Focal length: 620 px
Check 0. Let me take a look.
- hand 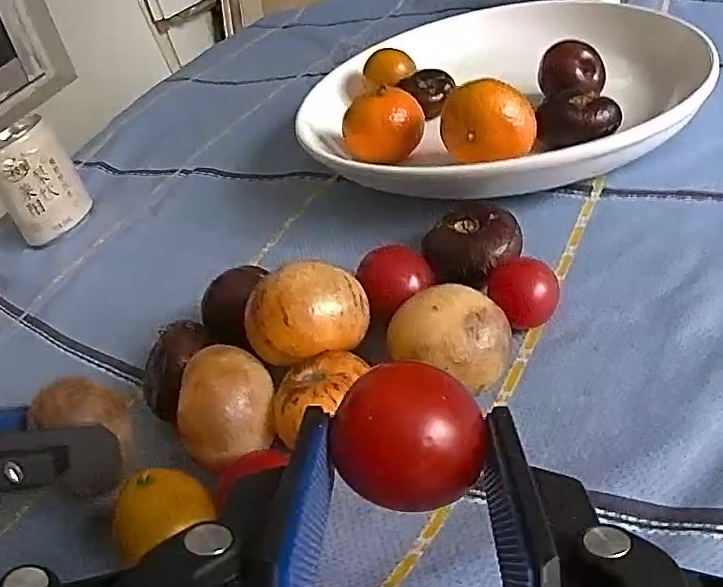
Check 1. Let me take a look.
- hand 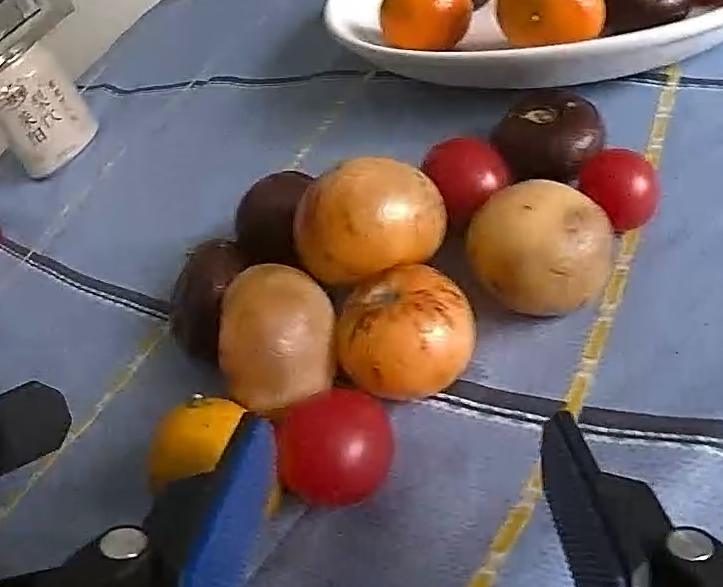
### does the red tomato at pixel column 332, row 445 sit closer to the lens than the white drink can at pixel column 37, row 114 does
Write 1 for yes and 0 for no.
1

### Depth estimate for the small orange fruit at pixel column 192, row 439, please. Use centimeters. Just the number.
15.0

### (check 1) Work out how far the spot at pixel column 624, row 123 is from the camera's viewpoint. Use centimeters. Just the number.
22.2

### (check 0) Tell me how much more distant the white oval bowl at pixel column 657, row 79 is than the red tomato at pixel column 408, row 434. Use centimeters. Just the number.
21.8

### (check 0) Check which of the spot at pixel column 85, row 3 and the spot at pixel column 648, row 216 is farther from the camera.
spot at pixel column 85, row 3

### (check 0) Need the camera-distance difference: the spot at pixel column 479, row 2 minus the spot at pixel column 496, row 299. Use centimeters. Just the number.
36.0

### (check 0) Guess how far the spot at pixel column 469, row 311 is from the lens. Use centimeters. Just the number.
20.6

